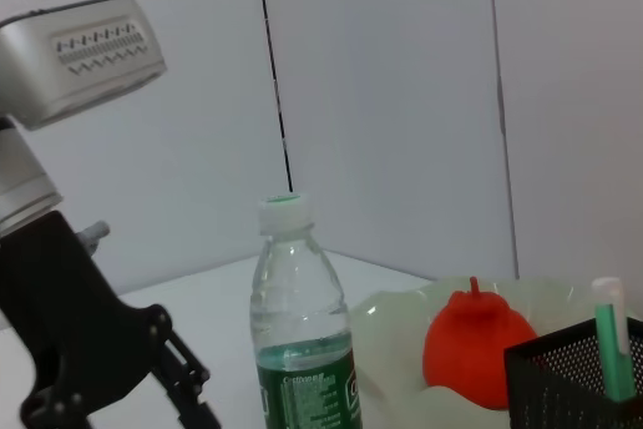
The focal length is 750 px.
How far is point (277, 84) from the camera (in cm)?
100.1
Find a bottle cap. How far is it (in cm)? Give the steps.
Location: (285, 213)
Edges: (260, 217), (309, 210)
Apparent span = √((309 − 260)² + (217 − 210)²) = 49 px
Actual span ≈ 2.9 cm
Distance from the camera = focal length × actual span ÷ apparent span = 750 × 2.9 ÷ 49 = 44.4 cm
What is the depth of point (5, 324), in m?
0.87
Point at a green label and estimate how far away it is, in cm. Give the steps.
Location: (313, 412)
Edges: (264, 414), (358, 399)
Apparent span = √((358 − 264)² + (414 − 399)²) = 95 px
Actual span ≈ 5.6 cm
Distance from the camera = focal length × actual span ÷ apparent span = 750 × 5.6 ÷ 95 = 44.2 cm
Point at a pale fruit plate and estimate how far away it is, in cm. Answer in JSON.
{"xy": [410, 415], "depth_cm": 46.7}
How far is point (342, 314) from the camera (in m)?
0.45
